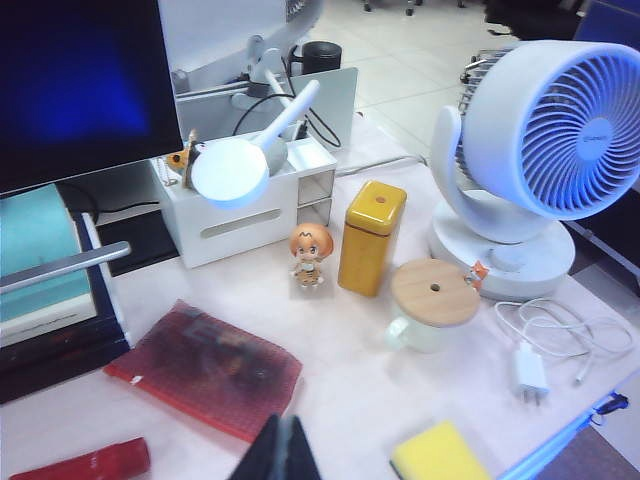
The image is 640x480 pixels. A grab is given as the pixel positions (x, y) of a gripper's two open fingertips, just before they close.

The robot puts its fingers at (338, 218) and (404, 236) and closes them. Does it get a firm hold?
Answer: Yes

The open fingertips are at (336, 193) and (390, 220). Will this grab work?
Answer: No

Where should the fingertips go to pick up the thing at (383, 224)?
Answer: [[340, 218], [408, 220]]

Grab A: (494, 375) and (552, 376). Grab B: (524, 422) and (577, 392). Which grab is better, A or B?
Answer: A

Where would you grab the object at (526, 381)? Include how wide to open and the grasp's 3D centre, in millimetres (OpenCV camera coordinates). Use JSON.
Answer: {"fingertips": [[500, 368], [546, 374]], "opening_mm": 55, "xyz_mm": [235, 157, 551]}

